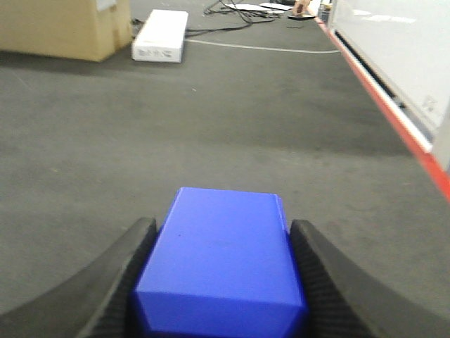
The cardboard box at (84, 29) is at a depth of 97.5cm.
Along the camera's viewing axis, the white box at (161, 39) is 111.1cm out.
